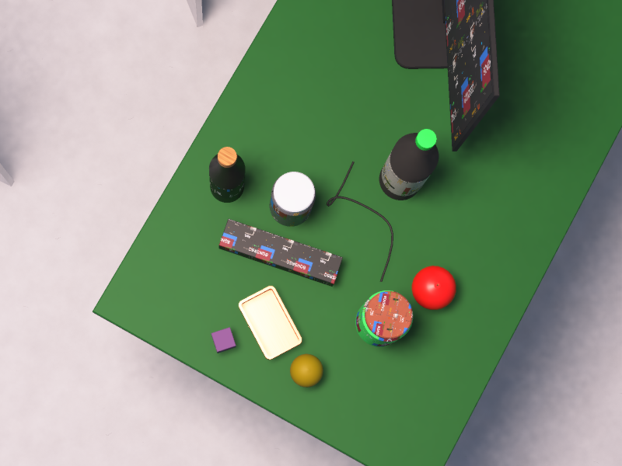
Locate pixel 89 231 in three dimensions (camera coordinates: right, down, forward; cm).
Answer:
(-50.1, -0.3, 286.2)

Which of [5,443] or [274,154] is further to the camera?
[5,443]

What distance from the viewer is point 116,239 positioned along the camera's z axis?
2.863 metres

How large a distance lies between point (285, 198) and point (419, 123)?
12.75 inches

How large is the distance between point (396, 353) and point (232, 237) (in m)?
0.347

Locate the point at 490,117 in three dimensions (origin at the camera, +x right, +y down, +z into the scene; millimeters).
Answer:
(322, -208, 2274)

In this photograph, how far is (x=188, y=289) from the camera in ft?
7.171

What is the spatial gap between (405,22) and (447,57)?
5.13 inches

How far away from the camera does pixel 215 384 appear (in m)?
2.823

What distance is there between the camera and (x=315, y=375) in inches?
83.60

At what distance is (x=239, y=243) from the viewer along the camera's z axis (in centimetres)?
216.6

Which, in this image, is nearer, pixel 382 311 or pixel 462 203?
pixel 382 311

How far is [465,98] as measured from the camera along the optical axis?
6.720 feet

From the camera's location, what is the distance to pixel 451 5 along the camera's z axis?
2.150 metres

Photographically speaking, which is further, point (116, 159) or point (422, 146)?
point (116, 159)

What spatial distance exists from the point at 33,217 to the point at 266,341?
90.6 centimetres

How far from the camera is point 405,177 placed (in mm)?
2064
